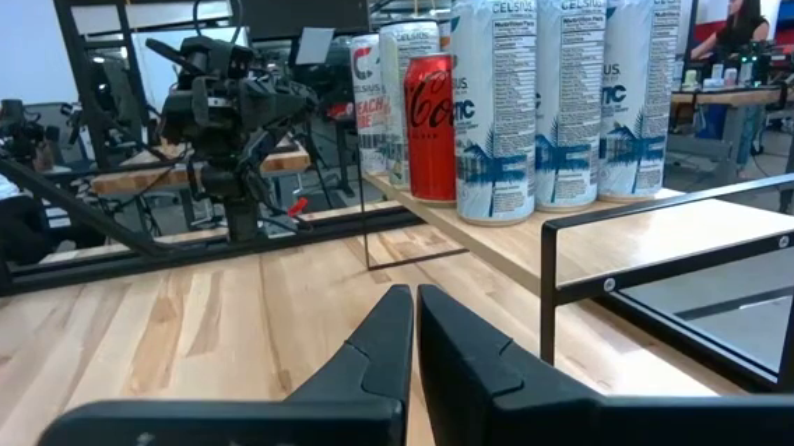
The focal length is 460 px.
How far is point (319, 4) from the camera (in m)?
3.06
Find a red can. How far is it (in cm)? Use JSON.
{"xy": [428, 77], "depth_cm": 34.7}
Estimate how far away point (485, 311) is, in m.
0.49
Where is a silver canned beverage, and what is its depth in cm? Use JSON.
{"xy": [642, 4], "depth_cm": 29.9}
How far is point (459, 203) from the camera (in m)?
0.34
